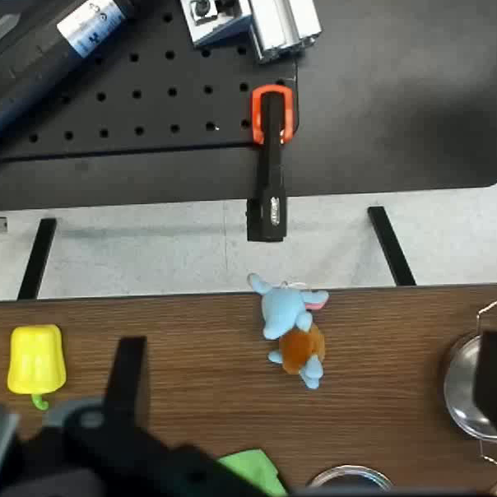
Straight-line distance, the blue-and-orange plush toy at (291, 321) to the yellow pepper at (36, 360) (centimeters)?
22.2 centimeters or so.
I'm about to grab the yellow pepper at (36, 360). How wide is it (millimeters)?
Roughly 49 millimeters.
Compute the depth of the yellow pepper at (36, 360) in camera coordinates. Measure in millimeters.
That's 518 millimeters.
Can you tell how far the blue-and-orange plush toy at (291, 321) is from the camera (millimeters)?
Depth: 521 millimeters.
